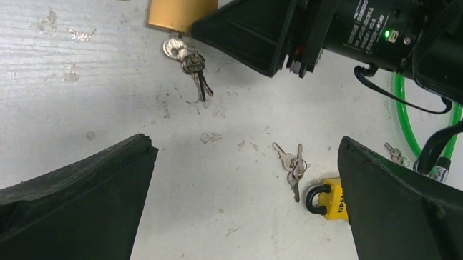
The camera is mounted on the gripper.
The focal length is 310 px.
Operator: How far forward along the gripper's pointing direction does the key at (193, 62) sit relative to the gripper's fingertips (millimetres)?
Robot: 123
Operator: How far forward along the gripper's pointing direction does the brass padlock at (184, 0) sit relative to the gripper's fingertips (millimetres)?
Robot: 146
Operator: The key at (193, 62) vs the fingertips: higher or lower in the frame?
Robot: higher
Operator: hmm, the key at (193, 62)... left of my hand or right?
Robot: left
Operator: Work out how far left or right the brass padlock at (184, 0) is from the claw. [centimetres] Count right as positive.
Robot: -5
